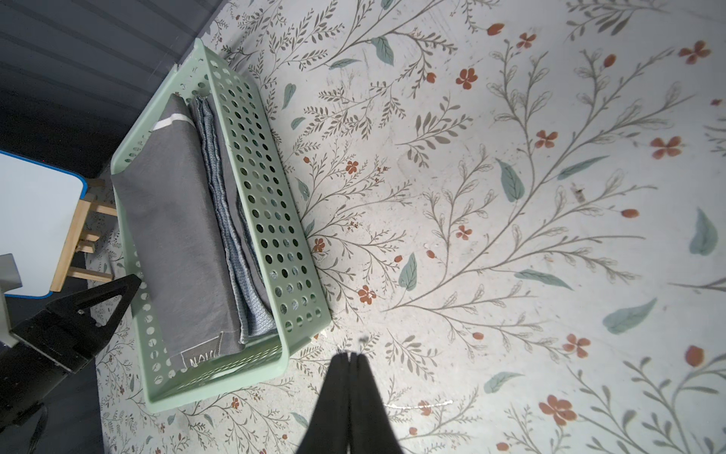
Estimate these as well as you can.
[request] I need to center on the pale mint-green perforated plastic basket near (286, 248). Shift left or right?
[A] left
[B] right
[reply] [A]
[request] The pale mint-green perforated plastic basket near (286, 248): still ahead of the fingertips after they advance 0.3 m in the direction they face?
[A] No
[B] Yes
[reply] [A]
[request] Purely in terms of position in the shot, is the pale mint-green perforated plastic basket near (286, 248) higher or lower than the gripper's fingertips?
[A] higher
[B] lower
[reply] [A]
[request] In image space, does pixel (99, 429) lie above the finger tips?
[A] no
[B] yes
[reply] [A]
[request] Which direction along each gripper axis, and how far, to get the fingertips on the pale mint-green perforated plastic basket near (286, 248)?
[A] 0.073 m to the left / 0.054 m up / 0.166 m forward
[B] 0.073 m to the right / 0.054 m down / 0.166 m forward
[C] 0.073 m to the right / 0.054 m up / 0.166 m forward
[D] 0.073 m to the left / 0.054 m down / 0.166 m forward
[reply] [D]
